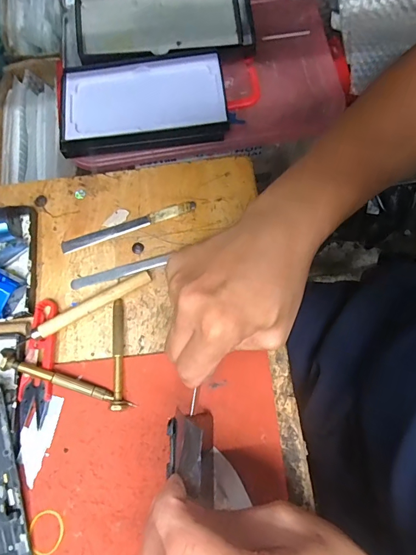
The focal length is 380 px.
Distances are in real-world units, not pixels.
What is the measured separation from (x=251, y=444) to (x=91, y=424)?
0.128 metres

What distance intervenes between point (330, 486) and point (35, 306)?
0.355 meters

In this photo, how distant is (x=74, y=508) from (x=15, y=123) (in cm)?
45.2

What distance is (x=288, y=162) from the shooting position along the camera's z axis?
1.594 ft

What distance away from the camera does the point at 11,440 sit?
0.296 metres

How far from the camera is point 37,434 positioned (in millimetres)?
304

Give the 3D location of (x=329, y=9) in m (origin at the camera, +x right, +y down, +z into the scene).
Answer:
(0.147, -0.325, 0.466)

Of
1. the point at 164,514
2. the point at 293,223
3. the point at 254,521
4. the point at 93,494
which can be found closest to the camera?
the point at 164,514

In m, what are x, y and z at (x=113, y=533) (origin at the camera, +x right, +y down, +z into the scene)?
(-0.071, 0.191, 0.287)

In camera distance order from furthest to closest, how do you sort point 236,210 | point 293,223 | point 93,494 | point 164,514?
1. point 236,210
2. point 93,494
3. point 293,223
4. point 164,514

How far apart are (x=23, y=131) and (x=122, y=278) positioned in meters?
0.295

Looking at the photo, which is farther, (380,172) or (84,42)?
(84,42)

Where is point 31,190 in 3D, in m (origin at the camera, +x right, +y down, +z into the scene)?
(-0.172, -0.085, 0.375)

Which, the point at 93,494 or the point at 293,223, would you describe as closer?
the point at 293,223

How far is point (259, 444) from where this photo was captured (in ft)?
0.981

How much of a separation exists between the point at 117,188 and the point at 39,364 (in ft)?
0.576

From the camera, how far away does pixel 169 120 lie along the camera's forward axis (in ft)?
1.289

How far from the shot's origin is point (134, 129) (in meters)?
0.390

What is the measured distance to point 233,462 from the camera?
0.296 metres

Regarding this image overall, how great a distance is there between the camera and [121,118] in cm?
39.8

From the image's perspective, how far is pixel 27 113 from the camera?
50.4 centimetres

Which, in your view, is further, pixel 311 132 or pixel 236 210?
pixel 311 132
